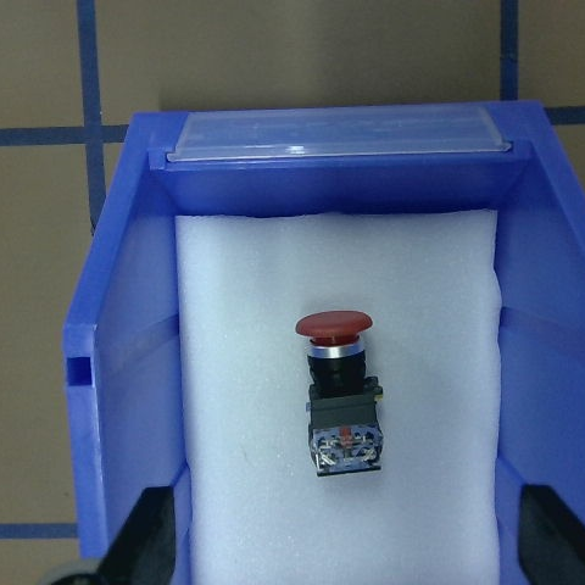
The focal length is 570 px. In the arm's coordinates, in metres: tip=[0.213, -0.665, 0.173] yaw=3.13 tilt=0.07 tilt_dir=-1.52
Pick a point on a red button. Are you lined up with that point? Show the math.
Red button: pixel (330, 328)
Spot straight below the gripper: (336, 400)
Offset right in the picture ≈ -0.001 m
Offset up in the picture ≈ 0.037 m
Picture right, in the arm's axes = (cos(yaw), sin(yaw)) = (cos(3.13), sin(3.13)) = (-1.000, 0.012)
Picture up, in the arm's axes = (-sin(yaw), cos(yaw)) = (-0.012, -1.000)
Move = offset right · picture right + offset up · picture up = -0.001 · (-1.000, 0.012) + 0.037 · (-0.012, -1.000) = (0.001, -0.037) m
Goal = tip + move = (0.213, -0.665) + (0.001, -0.037) = (0.214, -0.702) m
Length of the move = √(0.001² + (-0.037)²) = 0.037 m
Lined up (within 0.02 m)? 0.037 ≥ 0.02, so no
